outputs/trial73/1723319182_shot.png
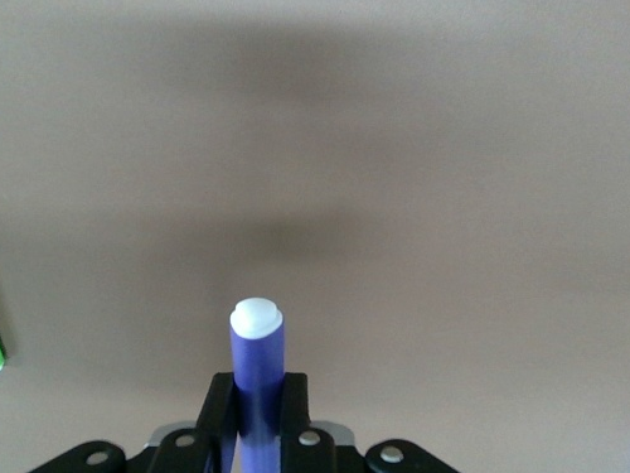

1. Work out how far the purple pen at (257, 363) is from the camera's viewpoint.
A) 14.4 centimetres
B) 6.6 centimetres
A
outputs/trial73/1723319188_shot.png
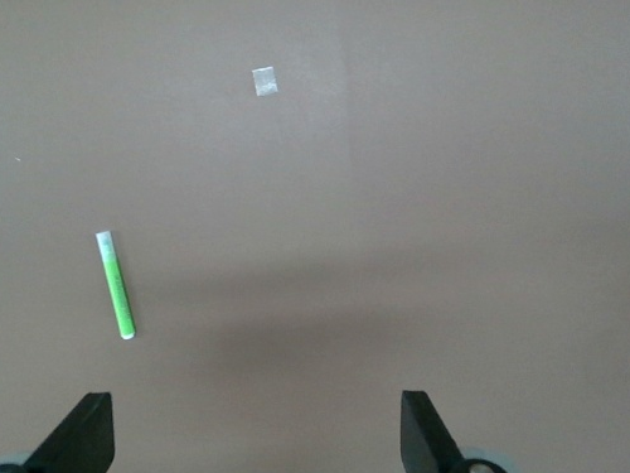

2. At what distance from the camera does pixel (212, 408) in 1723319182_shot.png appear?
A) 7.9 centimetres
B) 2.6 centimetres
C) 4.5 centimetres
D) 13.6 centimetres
D
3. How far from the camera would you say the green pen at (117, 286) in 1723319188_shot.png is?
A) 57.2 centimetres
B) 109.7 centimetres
A
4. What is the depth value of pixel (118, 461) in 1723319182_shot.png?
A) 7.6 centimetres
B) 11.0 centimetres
B
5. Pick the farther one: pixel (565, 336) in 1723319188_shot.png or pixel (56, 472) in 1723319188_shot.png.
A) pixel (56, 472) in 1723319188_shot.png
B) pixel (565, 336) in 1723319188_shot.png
B
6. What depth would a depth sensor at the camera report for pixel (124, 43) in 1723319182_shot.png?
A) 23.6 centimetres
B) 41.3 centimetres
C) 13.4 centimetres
A
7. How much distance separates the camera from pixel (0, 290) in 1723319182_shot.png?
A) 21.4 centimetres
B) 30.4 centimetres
B
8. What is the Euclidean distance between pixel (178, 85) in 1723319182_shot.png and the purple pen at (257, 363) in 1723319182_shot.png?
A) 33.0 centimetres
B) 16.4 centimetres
B
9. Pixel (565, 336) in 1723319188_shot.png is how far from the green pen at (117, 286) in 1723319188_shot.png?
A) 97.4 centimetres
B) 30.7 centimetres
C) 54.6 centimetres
C
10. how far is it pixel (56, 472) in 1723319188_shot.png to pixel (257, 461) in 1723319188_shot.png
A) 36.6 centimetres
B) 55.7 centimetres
B
